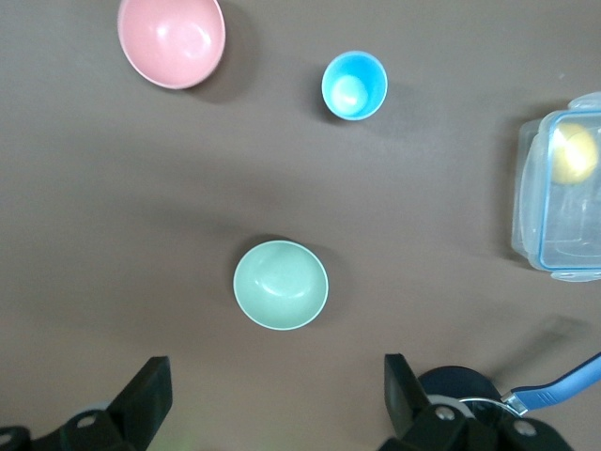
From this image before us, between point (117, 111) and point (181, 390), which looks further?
point (181, 390)

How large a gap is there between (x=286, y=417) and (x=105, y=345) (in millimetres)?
333

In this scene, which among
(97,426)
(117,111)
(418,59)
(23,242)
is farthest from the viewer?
(23,242)

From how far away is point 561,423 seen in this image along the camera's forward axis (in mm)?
591

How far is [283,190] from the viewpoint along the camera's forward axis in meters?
0.539

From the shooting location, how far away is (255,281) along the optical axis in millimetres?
560

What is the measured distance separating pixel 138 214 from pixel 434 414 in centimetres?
54.6

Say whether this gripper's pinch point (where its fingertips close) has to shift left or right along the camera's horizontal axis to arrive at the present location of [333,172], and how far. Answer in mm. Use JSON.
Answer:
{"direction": "right", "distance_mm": 56}

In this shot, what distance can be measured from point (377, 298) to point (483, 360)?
0.666ft

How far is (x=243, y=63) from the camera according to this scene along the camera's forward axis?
0.503m

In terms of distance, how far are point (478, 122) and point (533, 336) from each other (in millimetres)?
345

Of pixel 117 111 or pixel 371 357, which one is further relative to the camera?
pixel 371 357

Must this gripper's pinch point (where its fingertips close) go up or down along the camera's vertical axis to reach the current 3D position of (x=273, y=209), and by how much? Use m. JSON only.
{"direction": "up", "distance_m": 0.087}

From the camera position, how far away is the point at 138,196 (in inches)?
21.78

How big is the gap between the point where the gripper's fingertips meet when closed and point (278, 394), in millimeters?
504

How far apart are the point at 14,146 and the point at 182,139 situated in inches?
10.34

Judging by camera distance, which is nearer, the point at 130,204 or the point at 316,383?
the point at 130,204

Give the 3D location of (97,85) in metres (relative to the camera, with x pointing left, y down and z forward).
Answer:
(0.297, -0.205, 0.520)

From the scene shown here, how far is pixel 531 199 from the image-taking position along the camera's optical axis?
18.81 inches

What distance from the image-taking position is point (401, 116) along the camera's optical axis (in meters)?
0.506

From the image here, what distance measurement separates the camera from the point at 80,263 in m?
0.582

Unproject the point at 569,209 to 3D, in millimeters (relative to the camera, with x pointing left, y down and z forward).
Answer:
(-367, -23, 495)

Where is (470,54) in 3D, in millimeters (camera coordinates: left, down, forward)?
(-224, -232, 483)

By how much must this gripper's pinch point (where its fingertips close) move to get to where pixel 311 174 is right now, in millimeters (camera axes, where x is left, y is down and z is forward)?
(-23, -137, 367)

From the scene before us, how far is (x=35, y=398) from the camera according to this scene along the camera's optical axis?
2.104 ft

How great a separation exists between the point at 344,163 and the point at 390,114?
0.306 feet

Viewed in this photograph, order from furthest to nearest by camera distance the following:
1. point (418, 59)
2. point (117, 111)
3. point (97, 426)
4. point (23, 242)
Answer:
point (23, 242), point (117, 111), point (418, 59), point (97, 426)
